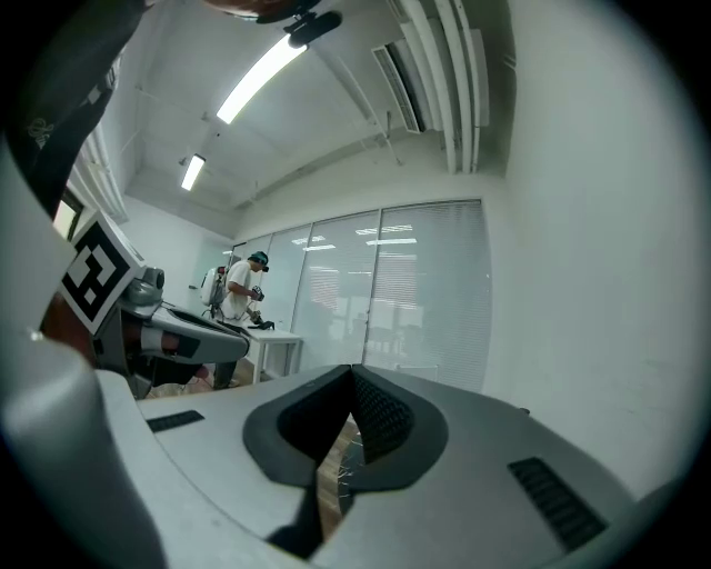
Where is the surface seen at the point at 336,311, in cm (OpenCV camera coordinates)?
(-20.9, 32.7, 186.9)

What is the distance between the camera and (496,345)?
104.4 cm

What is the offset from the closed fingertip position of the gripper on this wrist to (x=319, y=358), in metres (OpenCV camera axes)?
(-0.401, 0.826, 1.725)

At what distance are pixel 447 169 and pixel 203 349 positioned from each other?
7.599 ft

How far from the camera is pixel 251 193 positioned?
329.1 cm

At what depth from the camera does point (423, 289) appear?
1469 mm

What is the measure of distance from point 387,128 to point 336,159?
1132mm

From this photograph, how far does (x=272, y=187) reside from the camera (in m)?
3.264

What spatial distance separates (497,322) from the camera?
1.079 meters

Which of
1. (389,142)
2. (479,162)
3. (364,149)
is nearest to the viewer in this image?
(479,162)

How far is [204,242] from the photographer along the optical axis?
333.3 centimetres

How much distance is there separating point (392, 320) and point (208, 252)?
4.610 m

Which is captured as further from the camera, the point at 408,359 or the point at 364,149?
the point at 364,149

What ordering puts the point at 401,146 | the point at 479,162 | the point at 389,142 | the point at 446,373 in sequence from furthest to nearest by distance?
the point at 401,146 > the point at 389,142 > the point at 479,162 > the point at 446,373

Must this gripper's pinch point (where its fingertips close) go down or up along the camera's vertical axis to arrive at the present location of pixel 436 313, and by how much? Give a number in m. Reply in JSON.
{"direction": "down", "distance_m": 0.219}

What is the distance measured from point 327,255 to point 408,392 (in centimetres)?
213.9

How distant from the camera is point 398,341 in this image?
146.7 cm

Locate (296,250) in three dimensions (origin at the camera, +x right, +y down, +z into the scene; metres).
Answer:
(-0.900, -0.496, 2.482)

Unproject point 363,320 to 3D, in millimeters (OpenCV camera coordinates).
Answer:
(94, 386, 1680)

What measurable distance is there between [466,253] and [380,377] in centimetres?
163.4

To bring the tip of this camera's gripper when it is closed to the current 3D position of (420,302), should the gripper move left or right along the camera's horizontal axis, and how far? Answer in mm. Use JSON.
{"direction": "right", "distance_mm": 604}

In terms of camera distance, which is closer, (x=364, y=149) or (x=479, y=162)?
(x=479, y=162)

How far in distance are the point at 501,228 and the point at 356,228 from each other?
155.6cm

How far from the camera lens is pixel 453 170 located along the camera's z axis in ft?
4.894

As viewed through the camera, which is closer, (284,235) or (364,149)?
(364,149)

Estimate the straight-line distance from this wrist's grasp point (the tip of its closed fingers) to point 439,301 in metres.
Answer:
1.479

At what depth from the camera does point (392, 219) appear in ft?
5.896
